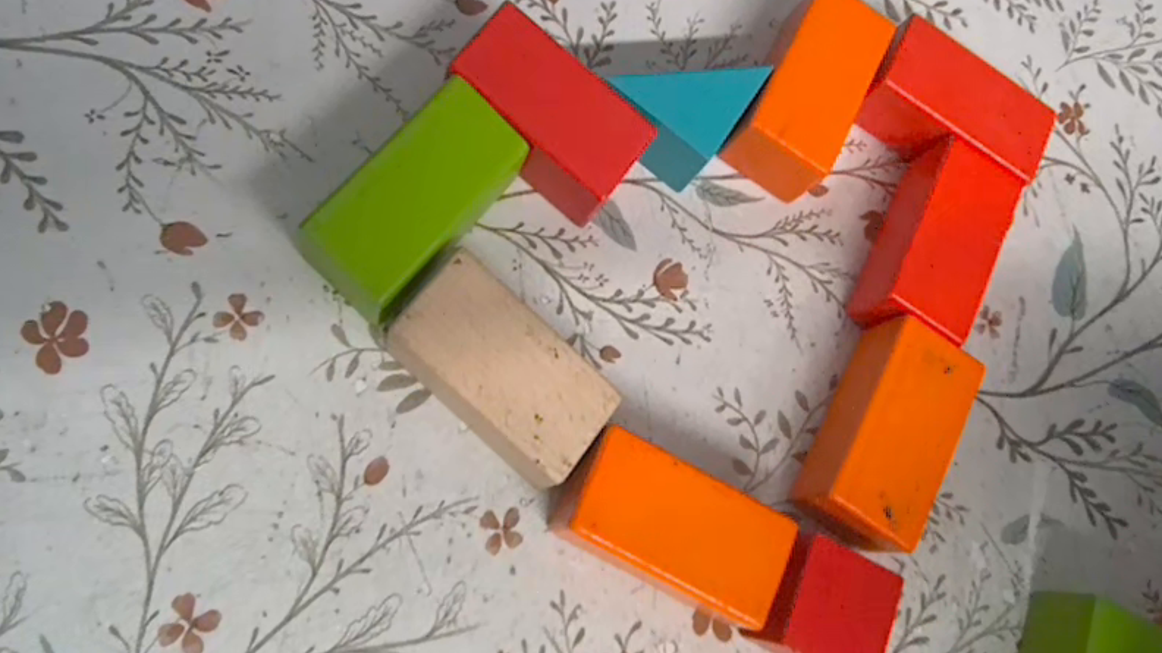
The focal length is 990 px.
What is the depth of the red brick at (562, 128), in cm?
27.5
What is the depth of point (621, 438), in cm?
26.5
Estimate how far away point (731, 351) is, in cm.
31.1
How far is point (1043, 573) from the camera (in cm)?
31.9
